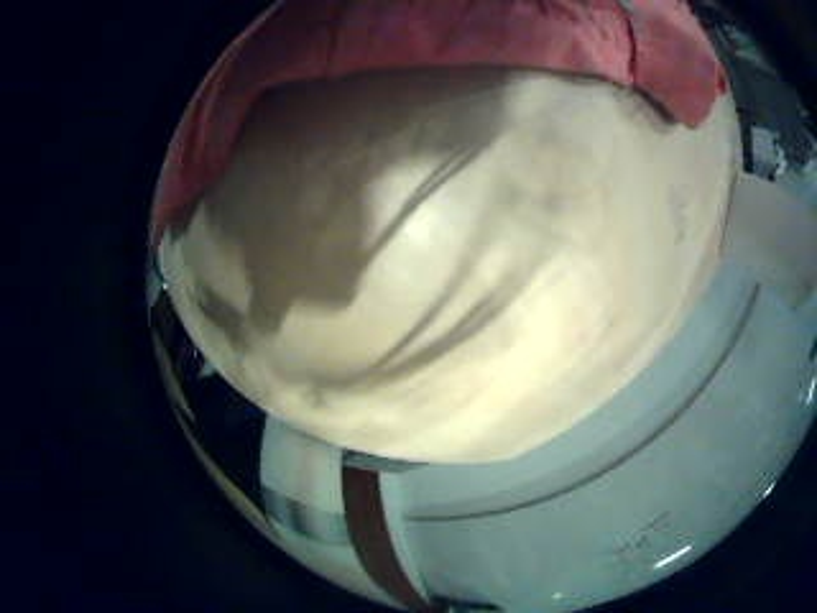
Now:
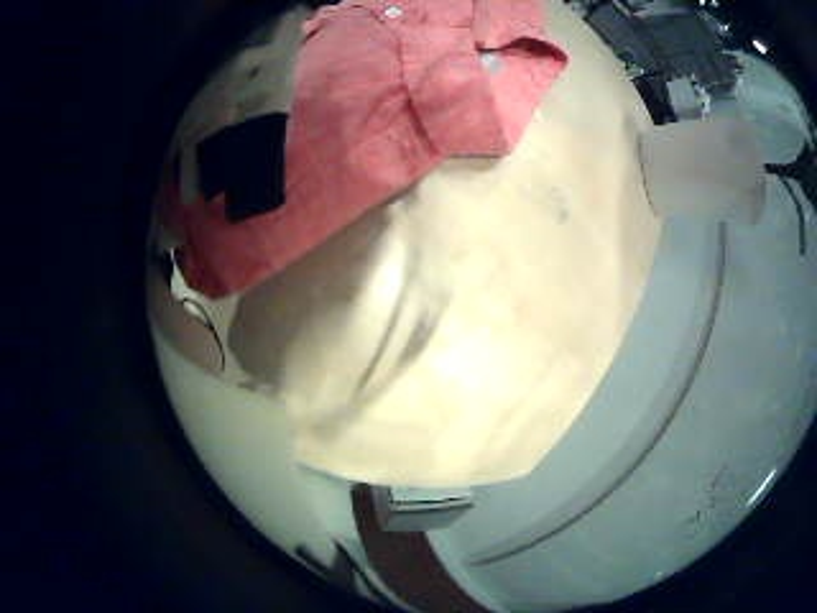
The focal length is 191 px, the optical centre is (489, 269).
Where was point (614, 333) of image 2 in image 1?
[649, 353]
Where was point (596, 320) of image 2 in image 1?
[648, 339]
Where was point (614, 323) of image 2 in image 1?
[654, 344]
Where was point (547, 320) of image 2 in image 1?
[624, 331]
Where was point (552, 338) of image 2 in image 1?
[616, 348]
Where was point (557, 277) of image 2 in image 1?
[652, 291]
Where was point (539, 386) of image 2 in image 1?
[580, 388]
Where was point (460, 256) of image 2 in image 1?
[605, 243]
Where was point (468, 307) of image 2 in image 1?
[582, 303]
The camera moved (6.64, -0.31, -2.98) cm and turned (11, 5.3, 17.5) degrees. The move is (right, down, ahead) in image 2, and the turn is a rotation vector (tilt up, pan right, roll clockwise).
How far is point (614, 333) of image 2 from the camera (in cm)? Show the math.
In image 1: (649, 353)
Lens distortion: too large to triangulate
Estimated depth ≈ 25.5 cm
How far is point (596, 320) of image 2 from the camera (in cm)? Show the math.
In image 1: (648, 339)
Lens distortion: too large to triangulate
Estimated depth ≈ 22.0 cm
